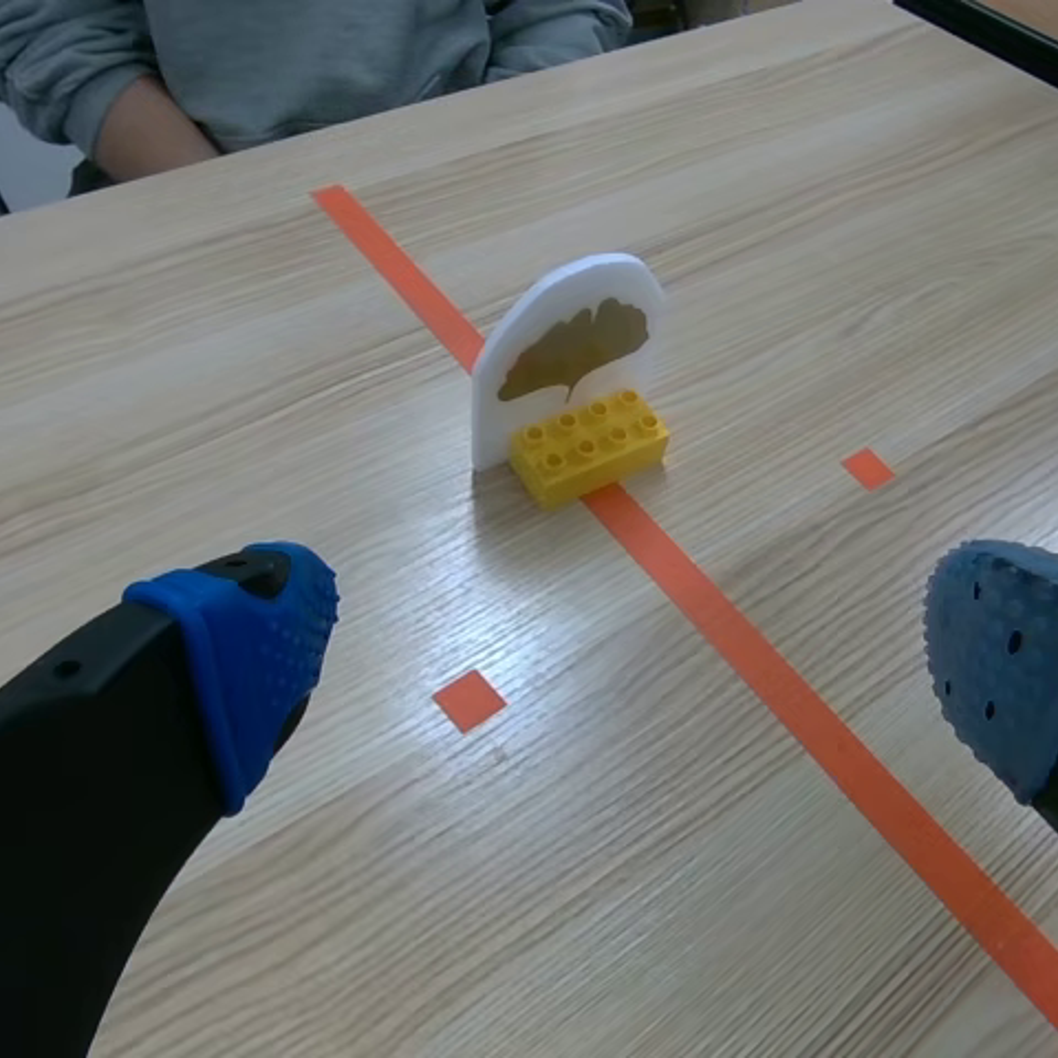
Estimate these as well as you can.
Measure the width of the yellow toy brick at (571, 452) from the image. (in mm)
35 millimetres

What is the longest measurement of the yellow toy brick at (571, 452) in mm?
68 millimetres

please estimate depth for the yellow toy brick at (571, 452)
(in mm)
373 millimetres

